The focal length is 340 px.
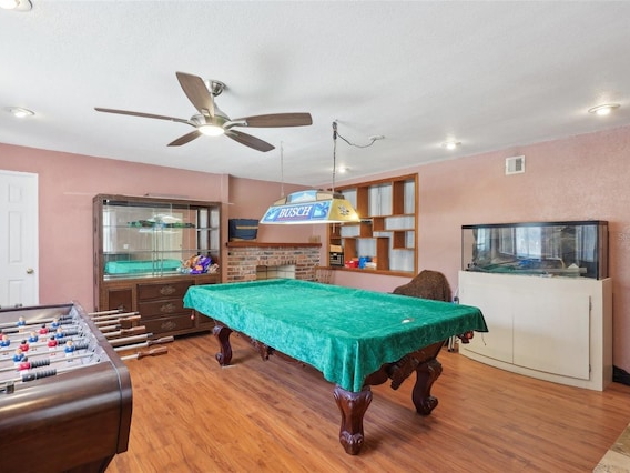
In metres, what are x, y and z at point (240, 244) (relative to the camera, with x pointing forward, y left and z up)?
(5.11, 1.16, -0.13)

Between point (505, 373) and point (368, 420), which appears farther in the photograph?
point (505, 373)

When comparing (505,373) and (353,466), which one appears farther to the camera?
(505,373)

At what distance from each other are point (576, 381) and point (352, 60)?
3288mm

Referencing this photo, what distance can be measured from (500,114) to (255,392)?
121 inches

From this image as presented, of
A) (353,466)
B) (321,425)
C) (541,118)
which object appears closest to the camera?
(353,466)

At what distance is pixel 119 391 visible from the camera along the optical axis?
1082mm

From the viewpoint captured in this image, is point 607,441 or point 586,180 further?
point 586,180

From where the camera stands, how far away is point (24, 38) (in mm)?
1658

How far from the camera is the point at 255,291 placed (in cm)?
344

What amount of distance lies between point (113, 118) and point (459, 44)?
2654mm

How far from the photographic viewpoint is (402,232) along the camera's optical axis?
198 inches

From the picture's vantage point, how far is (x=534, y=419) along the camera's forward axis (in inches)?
97.8

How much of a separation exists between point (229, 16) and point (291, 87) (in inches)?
29.3

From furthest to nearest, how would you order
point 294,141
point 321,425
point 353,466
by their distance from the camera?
point 294,141, point 321,425, point 353,466

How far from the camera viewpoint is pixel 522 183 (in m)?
3.67

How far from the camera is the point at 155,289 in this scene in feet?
13.6

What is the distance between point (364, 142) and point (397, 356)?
2352 mm

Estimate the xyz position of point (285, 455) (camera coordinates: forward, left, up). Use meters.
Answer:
(2.03, 0.18, -1.33)

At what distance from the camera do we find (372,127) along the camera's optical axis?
3074mm

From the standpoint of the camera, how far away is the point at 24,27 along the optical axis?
5.18 ft

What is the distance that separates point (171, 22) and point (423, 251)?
12.8 feet

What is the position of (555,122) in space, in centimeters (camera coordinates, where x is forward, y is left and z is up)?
(296, -206, 98)
